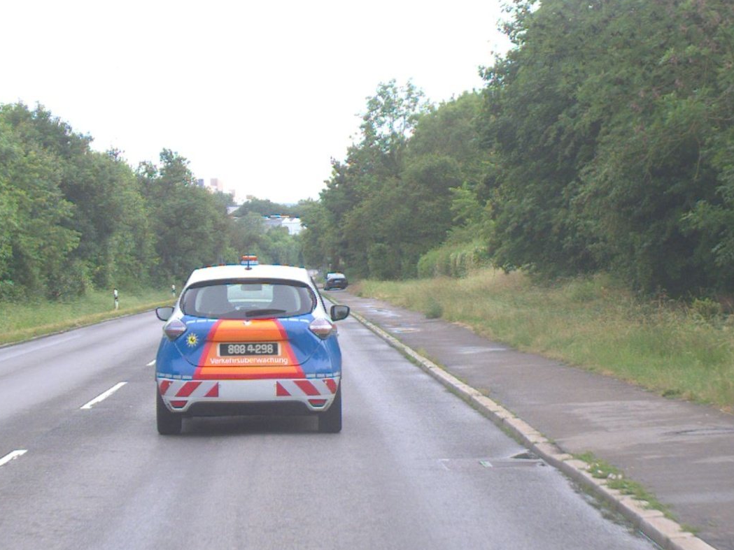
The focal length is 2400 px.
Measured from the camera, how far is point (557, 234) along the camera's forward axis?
66.5 metres

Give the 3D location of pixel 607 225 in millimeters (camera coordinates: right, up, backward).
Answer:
(6052, 1237, -60967)

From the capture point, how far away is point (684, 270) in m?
52.4

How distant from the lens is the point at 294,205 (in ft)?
68.0

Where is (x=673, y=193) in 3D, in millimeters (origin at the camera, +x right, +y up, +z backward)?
(6543, 1743, -51684)

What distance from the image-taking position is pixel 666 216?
52898mm

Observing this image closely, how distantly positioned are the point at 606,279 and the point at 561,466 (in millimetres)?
43986

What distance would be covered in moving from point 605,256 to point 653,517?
169ft

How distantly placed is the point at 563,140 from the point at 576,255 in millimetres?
3140

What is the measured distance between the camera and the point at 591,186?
62.9m

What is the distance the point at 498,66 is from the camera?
6807 centimetres

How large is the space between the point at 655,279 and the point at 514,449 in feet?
112

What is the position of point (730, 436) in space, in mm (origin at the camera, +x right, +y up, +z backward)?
(2854, -1260, -18953)

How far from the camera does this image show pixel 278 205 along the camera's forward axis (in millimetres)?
20751

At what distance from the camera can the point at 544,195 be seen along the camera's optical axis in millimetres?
66809

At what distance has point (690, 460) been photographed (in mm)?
17310

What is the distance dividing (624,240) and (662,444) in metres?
42.5
